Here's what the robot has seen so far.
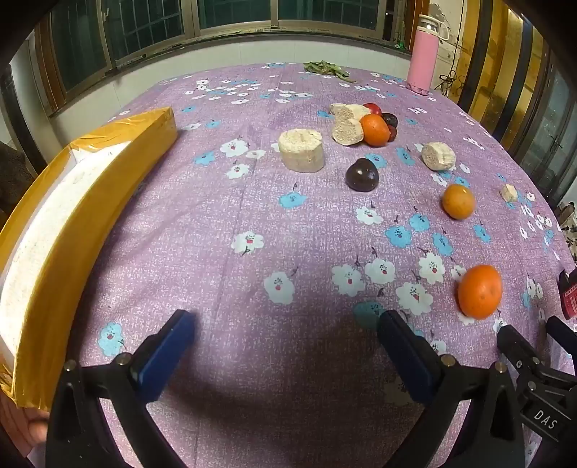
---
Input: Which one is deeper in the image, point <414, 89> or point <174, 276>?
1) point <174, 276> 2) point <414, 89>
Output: 2
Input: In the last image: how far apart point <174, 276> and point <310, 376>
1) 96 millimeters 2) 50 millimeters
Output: 1
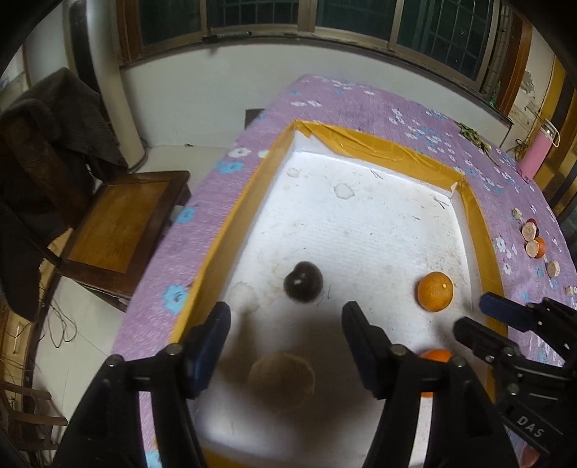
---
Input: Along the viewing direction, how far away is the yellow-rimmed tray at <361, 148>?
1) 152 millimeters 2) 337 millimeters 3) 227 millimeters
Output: 3
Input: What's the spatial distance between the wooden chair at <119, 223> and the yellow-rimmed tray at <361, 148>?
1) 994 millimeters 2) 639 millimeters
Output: 2
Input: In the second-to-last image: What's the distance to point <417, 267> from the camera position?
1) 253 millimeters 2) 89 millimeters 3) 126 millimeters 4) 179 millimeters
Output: 3
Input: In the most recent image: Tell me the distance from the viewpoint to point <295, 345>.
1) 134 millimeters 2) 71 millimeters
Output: 1
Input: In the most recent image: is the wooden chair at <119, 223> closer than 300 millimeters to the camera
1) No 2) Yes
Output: 1
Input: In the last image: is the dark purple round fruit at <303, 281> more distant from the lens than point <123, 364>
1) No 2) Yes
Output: 2
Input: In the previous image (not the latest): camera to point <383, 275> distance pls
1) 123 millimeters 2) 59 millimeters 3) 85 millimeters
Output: 1
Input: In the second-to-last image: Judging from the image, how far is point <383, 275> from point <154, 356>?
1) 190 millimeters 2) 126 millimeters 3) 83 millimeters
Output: 2
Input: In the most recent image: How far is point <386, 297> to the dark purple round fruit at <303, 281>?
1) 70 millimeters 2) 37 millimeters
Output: 1
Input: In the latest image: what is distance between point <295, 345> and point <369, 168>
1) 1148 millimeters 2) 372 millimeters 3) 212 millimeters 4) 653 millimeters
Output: 3
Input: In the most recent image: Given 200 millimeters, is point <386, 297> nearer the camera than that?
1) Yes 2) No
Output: 1
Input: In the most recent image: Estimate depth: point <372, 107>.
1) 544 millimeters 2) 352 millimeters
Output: 2
